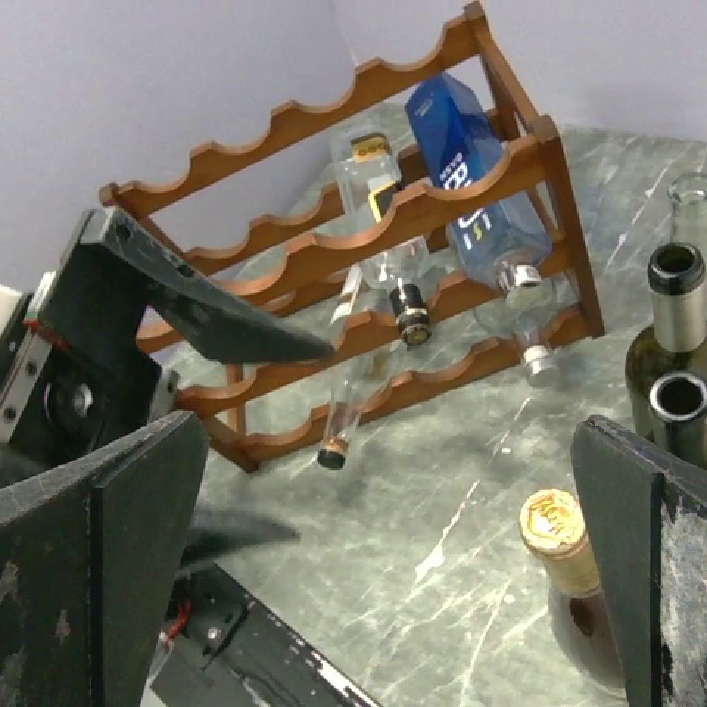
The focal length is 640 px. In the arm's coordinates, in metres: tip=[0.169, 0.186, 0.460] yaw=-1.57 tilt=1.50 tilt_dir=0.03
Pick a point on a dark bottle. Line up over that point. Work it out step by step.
Dark bottle: pixel (684, 342)
Where the gripper would land: (609, 696)
Offset right in the picture: about 0.094 m
Offset up in the picture: about 0.154 m
Picture right, in the arm's axes = (cos(yaw), sin(yaw)) = (cos(-1.57), sin(-1.57)) = (0.001, -1.000)
Picture up, in the arm's axes = (-sin(yaw), cos(yaw)) = (1.000, 0.001)
Move = offset right * picture right + offset up * picture up = 0.094 * (0.001, -1.000) + 0.154 * (1.000, 0.001) = (0.154, -0.094) m
Target = tip + move = (0.169, 0.186) + (0.154, -0.094) = (0.323, 0.092) m
Distance to move = sqrt(0.154^2 + (-0.094)^2) = 0.180 m
Already lined up (within 0.02 m)? 0.180 >= 0.02, so no
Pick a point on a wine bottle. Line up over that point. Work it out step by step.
Wine bottle: pixel (554, 530)
Where the gripper would land: (609, 696)
Offset right in the picture: about 0.017 m (measured in the arm's xy plane; from this camera angle, the point appears left of the landing spot)
Offset up in the picture: about 0.018 m
Picture right, in the arm's axes = (cos(yaw), sin(yaw)) = (cos(-1.57), sin(-1.57)) = (0.001, -1.000)
Picture up, in the arm's axes = (-sin(yaw), cos(yaw)) = (1.000, 0.001)
Move = offset right * picture right + offset up * picture up = 0.017 * (0.001, -1.000) + 0.018 * (1.000, 0.001) = (0.018, -0.017) m
Target = tip + move = (0.169, 0.186) + (0.018, -0.017) = (0.187, 0.169) m
Distance to move = sqrt(0.018^2 + (-0.017)^2) = 0.025 m
Already lined up (within 0.02 m)? 0.025 >= 0.02, so no
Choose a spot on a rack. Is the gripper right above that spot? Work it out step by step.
Rack: pixel (302, 283)
Where the gripper would land: (609, 696)
Offset right in the picture: about -0.176 m
Offset up in the picture: about 0.283 m
Picture right, in the arm's axes = (cos(yaw), sin(yaw)) = (cos(-1.57), sin(-1.57)) = (0.001, -1.000)
Picture up, in the arm's axes = (-sin(yaw), cos(yaw)) = (1.000, 0.001)
Move = offset right * picture right + offset up * picture up = -0.176 * (0.001, -1.000) + 0.283 * (1.000, 0.001) = (0.283, 0.176) m
Target = tip + move = (0.169, 0.186) + (0.283, 0.176) = (0.452, 0.362) m
Distance to move = sqrt(0.283^2 + 0.176^2) = 0.333 m
Lined up (within 0.02 m)? 0.333 >= 0.02, so no
